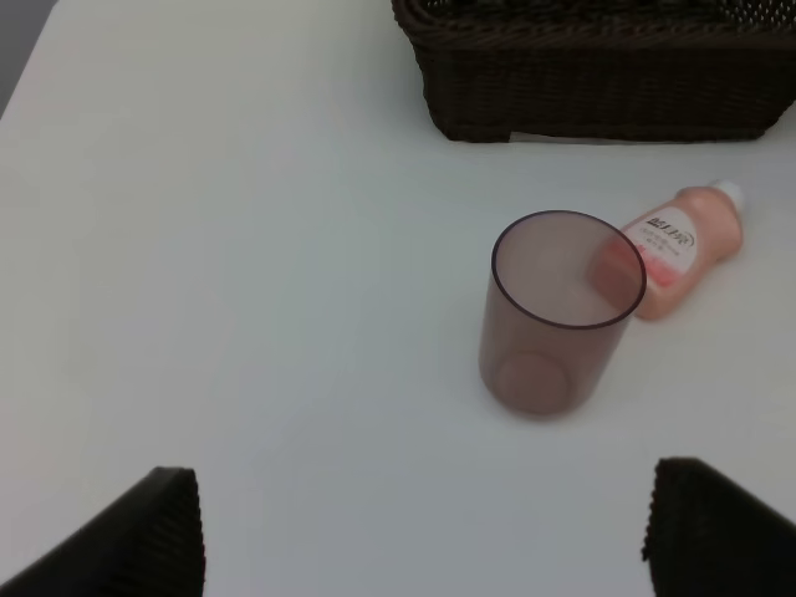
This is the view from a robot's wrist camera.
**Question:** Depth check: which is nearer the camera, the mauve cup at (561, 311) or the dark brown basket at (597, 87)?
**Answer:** mauve cup

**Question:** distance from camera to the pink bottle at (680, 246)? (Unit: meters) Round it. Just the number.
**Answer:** 0.42

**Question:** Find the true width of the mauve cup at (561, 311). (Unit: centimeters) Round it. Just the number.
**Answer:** 6

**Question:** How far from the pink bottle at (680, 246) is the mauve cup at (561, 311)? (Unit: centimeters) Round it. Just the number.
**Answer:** 9

